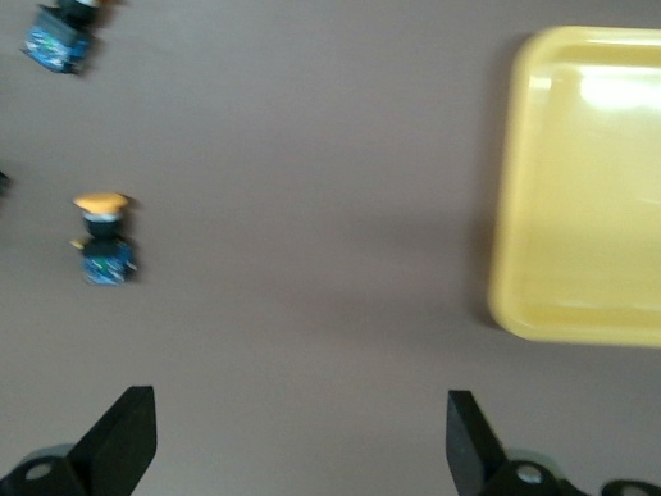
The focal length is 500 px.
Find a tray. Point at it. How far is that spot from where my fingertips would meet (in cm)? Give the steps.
Where the fingertips would meet: pixel (306, 400), depth ≈ 16.4 cm
Tray: pixel (630, 186), depth ≈ 43.7 cm
Forward = object depth - fingertip depth = 43.7 - 16.4 = 27.3 cm
Right of the fingertips ≈ 27.0 cm
Down from the fingertips ≈ -8.9 cm
Straight-line distance = √(forward² + right² + down²) = √(27.3² + 27.0² + (-8.9)²) = 39.4 cm
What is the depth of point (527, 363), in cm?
47.4
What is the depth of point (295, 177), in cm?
44.5
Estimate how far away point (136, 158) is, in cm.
44.6
